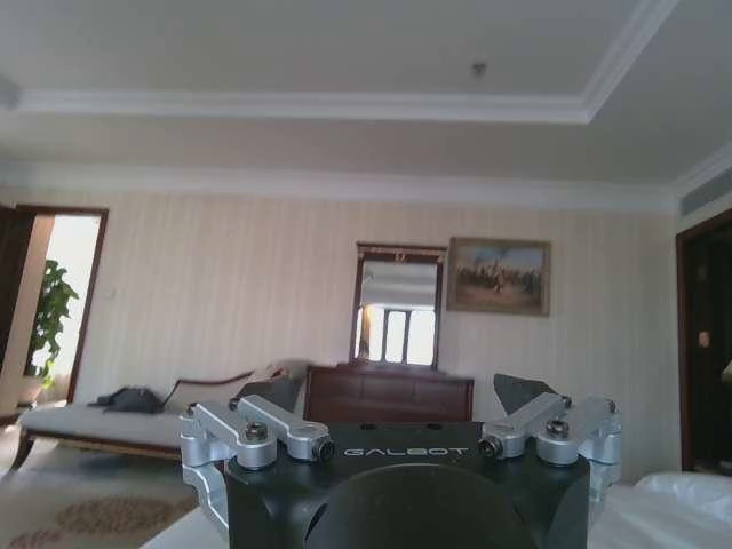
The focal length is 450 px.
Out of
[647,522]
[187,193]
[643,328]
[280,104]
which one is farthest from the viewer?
[187,193]

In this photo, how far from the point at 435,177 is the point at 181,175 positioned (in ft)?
7.412

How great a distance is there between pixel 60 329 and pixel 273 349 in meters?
2.289

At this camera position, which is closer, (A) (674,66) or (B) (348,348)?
(A) (674,66)

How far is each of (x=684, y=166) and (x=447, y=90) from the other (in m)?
1.868

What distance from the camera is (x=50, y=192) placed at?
4.158m

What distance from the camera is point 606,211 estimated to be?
359.9 cm

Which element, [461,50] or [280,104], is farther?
[280,104]

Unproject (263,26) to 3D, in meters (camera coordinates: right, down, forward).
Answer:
(-0.535, -1.313, 2.308)

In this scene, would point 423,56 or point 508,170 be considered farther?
point 508,170

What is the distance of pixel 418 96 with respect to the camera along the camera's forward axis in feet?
9.257

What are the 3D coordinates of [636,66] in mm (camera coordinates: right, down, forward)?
(1336, -1063, 2213)

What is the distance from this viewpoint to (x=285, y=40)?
7.887 ft

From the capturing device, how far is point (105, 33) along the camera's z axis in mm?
2456

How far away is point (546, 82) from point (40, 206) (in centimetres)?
437.8

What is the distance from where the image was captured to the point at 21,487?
268.3cm

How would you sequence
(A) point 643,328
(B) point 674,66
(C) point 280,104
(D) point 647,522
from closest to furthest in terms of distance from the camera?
1. (D) point 647,522
2. (B) point 674,66
3. (C) point 280,104
4. (A) point 643,328

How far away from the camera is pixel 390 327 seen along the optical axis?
3590 mm

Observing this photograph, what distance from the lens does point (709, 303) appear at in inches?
125.74

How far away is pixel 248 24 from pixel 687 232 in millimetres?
3258

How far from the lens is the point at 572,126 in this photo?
110.19 inches

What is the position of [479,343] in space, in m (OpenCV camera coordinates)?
(0.881, 0.493, 3.528)

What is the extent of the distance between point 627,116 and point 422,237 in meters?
1.652
